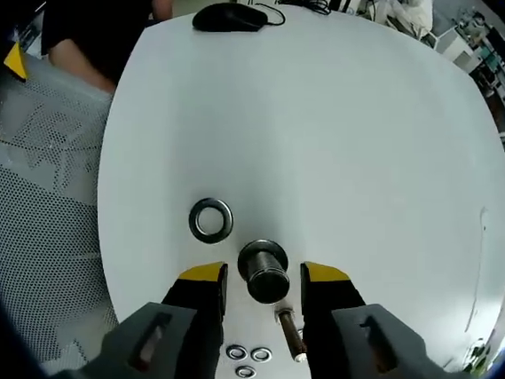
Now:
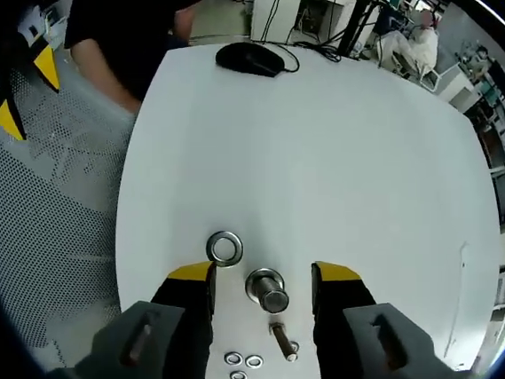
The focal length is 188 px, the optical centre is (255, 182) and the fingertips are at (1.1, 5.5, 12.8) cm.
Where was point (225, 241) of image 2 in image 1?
[211, 211]
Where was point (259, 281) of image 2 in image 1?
[255, 257]
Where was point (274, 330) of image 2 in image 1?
[281, 318]
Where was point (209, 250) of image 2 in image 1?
[192, 222]
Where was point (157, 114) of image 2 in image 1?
[134, 88]
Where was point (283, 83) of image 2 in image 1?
[268, 38]
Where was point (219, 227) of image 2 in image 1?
[205, 194]
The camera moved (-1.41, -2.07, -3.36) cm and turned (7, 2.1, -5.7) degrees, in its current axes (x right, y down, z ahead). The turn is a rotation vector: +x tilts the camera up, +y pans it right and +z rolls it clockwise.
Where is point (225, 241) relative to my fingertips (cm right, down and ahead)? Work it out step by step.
Match in image 1: (211, 211)
Lens distortion: small
Corrected for the turn = (211, 211) rotated by (-7, -2.1, 5.7) degrees = (199, 230)
Disparity in x = 199 − 225 = -26 px
Pixels from centre = 199 − 255 = -56 px
Depth = (focal length × move right − pixels from centre × move ahead) ÷ disparity = (188 × (-1.41) − (-56) × (-3.36)) ÷ (-26) = (-265.08 − 188.16) ÷ (-26) = -453.24 ÷ (-26) = 17.4 cm
Right of the camera ≈ -3.0 cm
Down from the camera ≈ 5.7 cm
Offset = (right, down, depth) − fingertips = (-3.0, 5.7, 17.4) − (1.1, 5.5, 12.8) = (-4.1, 0.2, 4.6) cm
Would closing now pinch that exact spot? no
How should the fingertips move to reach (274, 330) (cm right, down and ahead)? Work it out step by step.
Match in image 1: (281, 318)
Lens distortion: too large to triangulate
Estimated depth ≈ 14.0 cm
Right of the camera ≈ 1.8 cm
Down from the camera ≈ 14.4 cm
Offset = (right, down, depth) − fingertips = (1.8, 14.4, 14.0) − (1.1, 5.5, 12.8) = (0.7, 8.9, 1.2) cm
Would closing now pinch that exact spot? no
